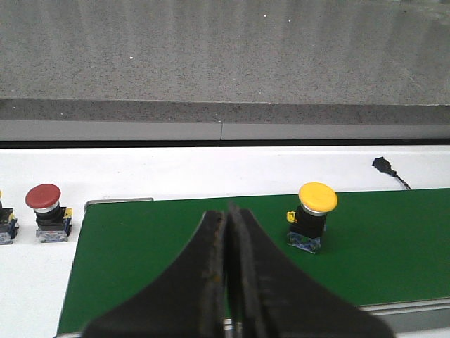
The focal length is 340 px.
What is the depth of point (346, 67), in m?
0.689
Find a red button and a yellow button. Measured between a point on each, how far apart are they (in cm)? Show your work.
Red button: at (43, 196), depth ≈ 40.6 cm
Yellow button: at (316, 195), depth ≈ 35.0 cm
Gap in the image plane ≈ 30.6 cm
Depth gap = 40.6 − 35.0 = 5.6 cm
Distance = √(gap in the image plane² + depth gap²) = √(30.6² + 5.6²) = 31.1 cm
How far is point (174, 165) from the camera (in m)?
0.573
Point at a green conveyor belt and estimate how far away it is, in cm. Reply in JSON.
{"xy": [384, 253], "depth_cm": 38.4}
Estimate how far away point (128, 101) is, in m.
0.540
